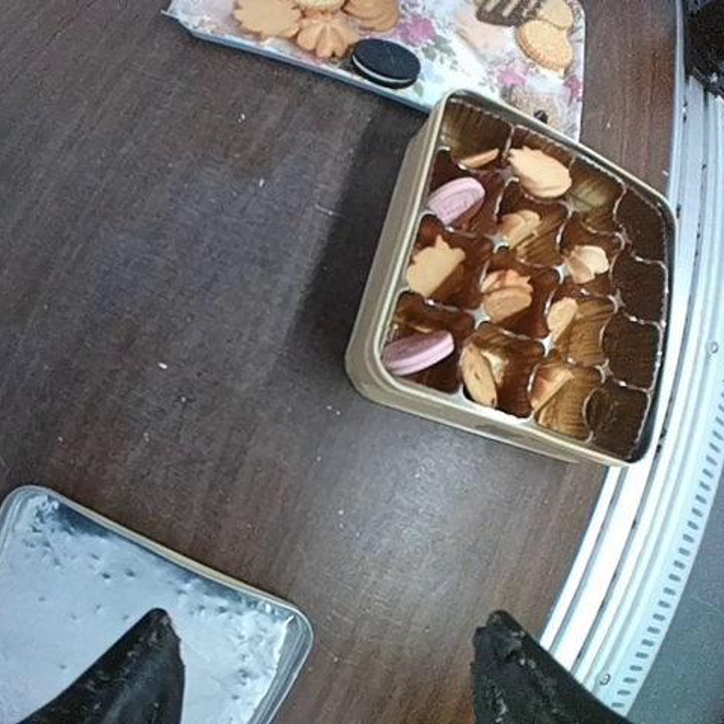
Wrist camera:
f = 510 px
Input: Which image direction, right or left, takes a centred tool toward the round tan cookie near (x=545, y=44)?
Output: right
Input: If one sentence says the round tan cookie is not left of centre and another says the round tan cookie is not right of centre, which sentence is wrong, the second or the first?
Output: the second
